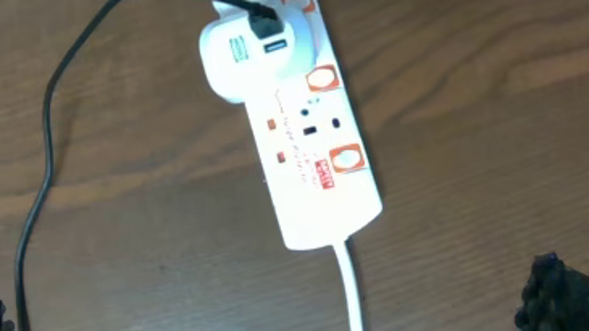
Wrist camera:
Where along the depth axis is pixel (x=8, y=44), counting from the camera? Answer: 376 mm.
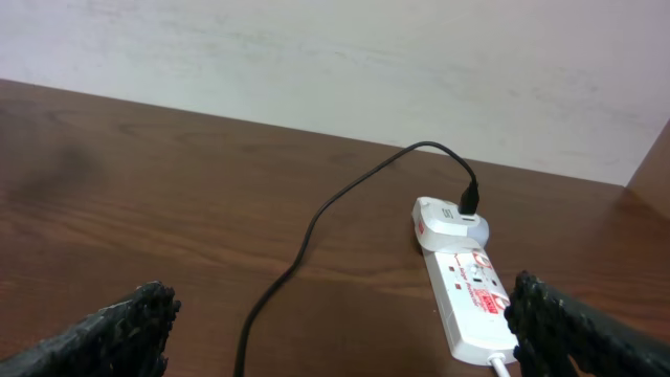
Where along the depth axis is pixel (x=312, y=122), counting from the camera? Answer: 611 mm.
